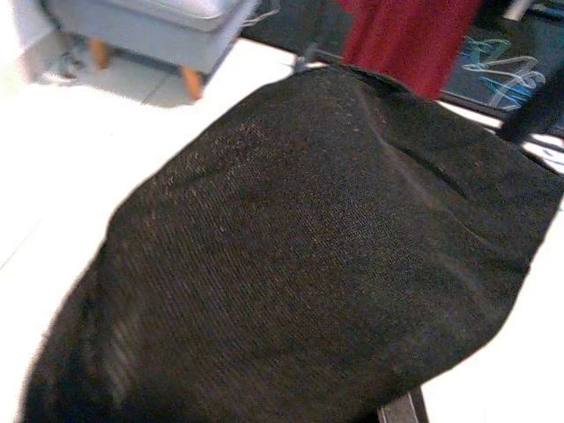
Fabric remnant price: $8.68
nearer the camera? the spot at 122,286 or the spot at 108,48
Answer in a sentence.
Answer: The nearer one is the spot at 122,286.
please estimate depth for the spot at 302,157
Tell me briefly.
Answer: Around 0.076 metres.
The spot at 27,309 vs the black garment seen at 300,256, which is nearer the lens? Answer in a sentence.
Answer: Pretty sure it's the black garment seen at 300,256.
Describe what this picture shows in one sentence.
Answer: A large piece of black fabric is held up close to the camera above a pale floor, with a grey seat on wooden legs, a red cloth and some tangled cables in the background.
What is the distance between the camera and the spot at 389,195? Tell me briefly.
Answer: Looks like 0.080 metres.
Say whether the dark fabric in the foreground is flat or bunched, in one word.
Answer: Bunched
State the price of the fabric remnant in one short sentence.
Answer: The fabric remnant costs $8.68.
